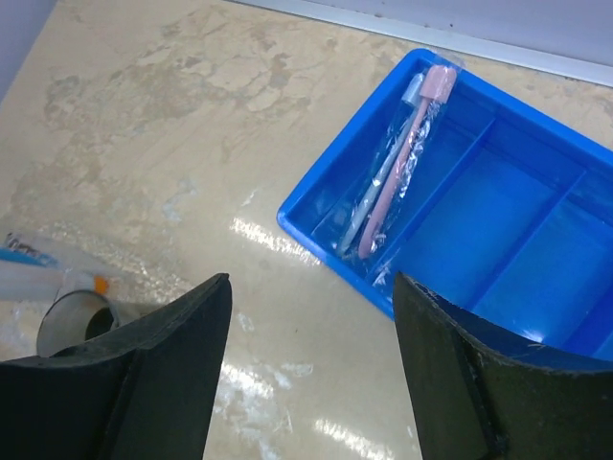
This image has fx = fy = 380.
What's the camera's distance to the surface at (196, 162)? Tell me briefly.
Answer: Looks like 17.7 inches.
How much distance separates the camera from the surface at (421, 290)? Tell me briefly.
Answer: Looks like 4.7 inches.
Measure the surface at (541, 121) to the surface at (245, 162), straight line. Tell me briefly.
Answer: Straight line: 11.6 inches.
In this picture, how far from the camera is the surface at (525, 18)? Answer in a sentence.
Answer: The depth is 14.8 inches.
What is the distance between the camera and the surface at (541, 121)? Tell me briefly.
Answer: Roughly 11.4 inches from the viewpoint.
